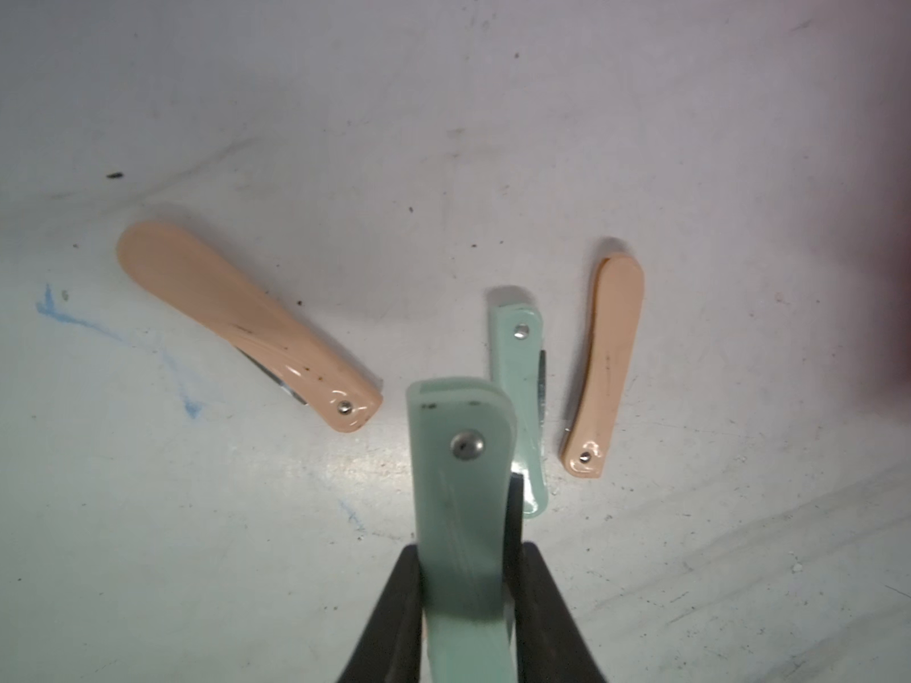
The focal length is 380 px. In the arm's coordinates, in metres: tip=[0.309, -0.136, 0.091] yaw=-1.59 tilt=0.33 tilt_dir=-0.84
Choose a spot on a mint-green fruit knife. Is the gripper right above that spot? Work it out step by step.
Mint-green fruit knife: at (462, 502)
Going straight down, the gripper lands at: (452, 558)
Gap right in the picture ≈ -0.001 m
Gap up in the picture ≈ 0.025 m
Picture right, in the arm's axes = (cos(yaw), sin(yaw)) = (cos(-1.59), sin(-1.59)) = (-0.019, -1.000)
Picture up, in the arm's axes = (-sin(yaw), cos(yaw)) = (1.000, -0.019)
Move = gap right × picture right + gap up × picture up = -0.001 × (-0.019, -1.000) + 0.025 × (1.000, -0.019) = (0.025, 0.001) m
Target = tip + move = (0.309, -0.136) + (0.025, 0.001) = (0.334, -0.135) m
Length of the move = √(0.025² + 0.001²) = 0.025 m
Lined up (within 0.02 m)? 0.025 ≥ 0.02, so no
